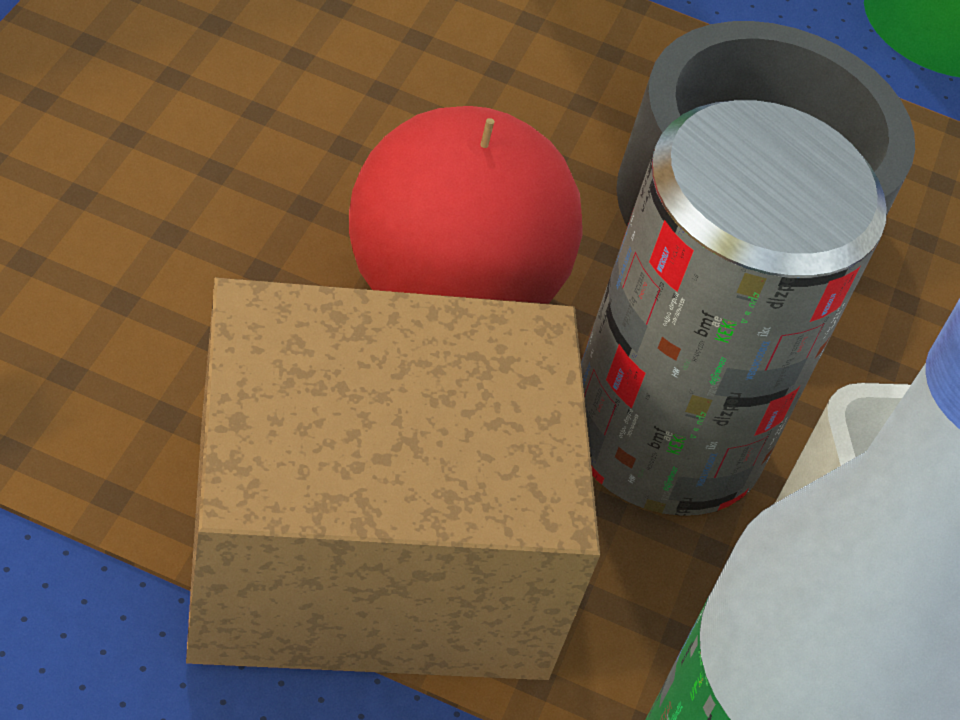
- dist the can at <723, 301> to the box at <390, 483>, in centimeters?
= 10.2
- Tell me how far into the scene the can at <723, 301> sits, measured from the camera. (in centimeters)
= 48.3
- What's the depth of the box at <390, 483> in this frame, in centimeters?
= 46.9
